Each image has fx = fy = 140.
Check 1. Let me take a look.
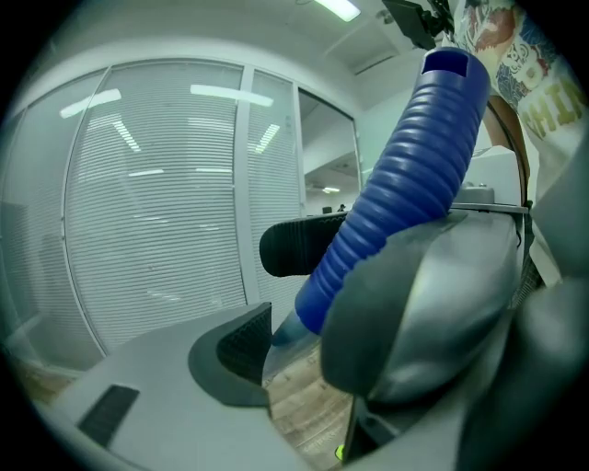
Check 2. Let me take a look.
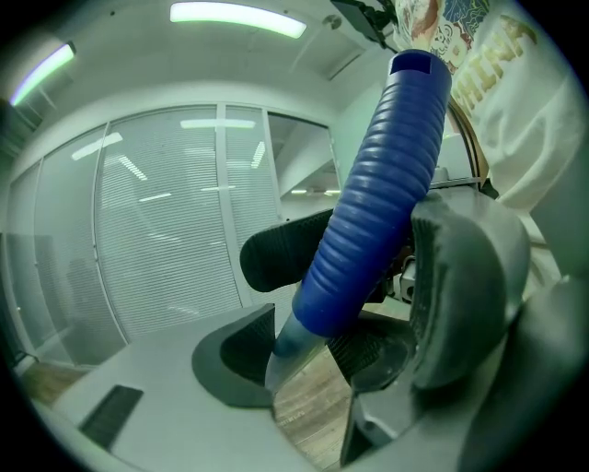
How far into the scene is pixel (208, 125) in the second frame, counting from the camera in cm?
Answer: 97.2
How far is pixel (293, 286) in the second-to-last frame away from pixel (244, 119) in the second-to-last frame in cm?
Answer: 132.7
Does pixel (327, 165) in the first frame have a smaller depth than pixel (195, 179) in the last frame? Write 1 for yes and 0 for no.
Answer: 0
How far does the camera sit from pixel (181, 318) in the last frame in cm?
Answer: 85.8
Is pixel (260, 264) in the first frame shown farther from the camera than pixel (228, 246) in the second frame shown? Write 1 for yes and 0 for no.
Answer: 0
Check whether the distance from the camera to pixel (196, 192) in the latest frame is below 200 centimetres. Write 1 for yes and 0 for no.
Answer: 1
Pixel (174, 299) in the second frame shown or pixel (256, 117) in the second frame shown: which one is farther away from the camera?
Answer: pixel (256, 117) in the second frame shown
